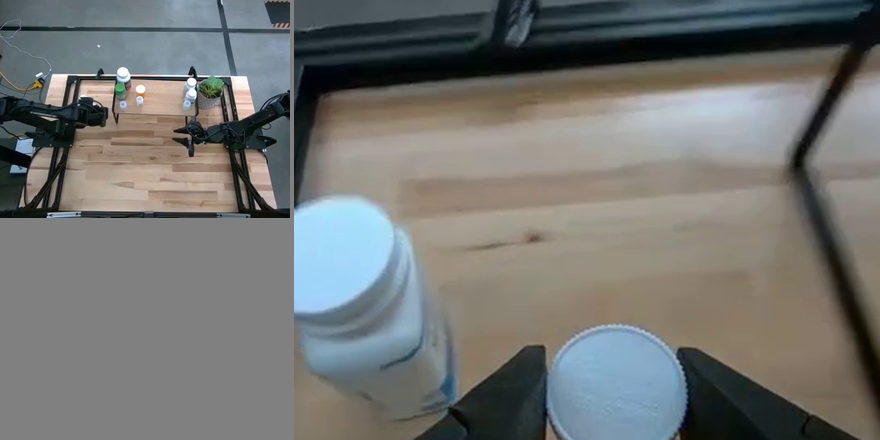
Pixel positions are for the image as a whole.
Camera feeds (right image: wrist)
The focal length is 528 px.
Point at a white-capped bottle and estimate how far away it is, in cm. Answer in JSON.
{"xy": [614, 397], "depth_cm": 9.6}
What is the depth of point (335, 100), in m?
0.29
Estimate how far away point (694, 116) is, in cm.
28.1
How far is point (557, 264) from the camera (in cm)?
23.9
